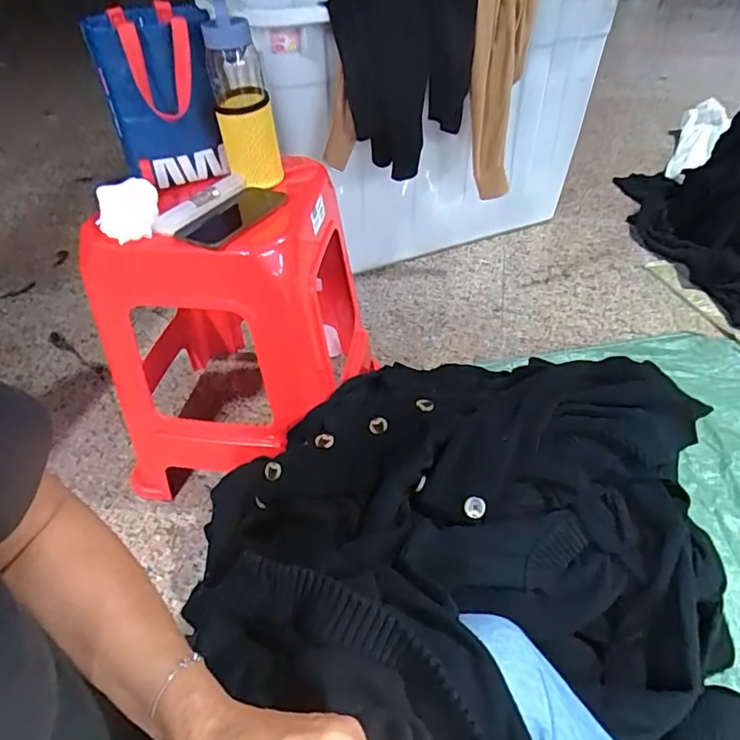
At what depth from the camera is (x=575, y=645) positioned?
653 millimetres

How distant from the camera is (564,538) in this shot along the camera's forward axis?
27.06 inches

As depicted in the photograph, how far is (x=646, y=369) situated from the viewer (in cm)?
71.5

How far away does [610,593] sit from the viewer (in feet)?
2.192

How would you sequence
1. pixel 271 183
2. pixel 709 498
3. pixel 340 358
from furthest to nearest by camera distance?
pixel 340 358 → pixel 709 498 → pixel 271 183

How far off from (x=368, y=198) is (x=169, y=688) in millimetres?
1064

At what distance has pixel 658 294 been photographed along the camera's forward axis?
4.241 ft

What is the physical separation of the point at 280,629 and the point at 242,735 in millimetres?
171

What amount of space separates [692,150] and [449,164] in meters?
0.946

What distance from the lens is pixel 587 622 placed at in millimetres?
663

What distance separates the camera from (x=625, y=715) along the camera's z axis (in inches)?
22.55

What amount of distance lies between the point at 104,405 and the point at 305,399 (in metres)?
0.551

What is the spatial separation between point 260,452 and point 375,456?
20.8 centimetres

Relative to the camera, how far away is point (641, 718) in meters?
0.570

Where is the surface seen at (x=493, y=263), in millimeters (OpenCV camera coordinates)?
(330, -286, 1444)

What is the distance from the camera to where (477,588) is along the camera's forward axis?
0.623 meters

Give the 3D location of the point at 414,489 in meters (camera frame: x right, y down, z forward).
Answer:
(0.059, 0.157, 0.709)

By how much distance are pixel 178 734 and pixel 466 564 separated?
0.404 m

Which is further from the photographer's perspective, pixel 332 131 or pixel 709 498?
pixel 332 131

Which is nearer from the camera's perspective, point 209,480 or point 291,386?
point 291,386

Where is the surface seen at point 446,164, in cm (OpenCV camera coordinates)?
(17.9, -47.9, 125.8)

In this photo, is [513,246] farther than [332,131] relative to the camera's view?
Yes

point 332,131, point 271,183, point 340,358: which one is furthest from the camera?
point 340,358
